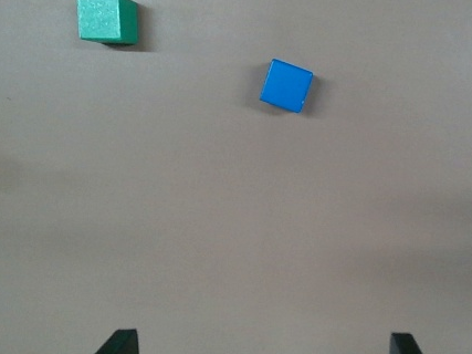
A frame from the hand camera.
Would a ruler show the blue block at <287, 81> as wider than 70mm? no
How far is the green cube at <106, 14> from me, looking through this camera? about 47.6cm
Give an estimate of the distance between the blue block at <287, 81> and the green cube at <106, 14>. about 21.6cm
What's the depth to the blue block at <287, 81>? about 49.3cm
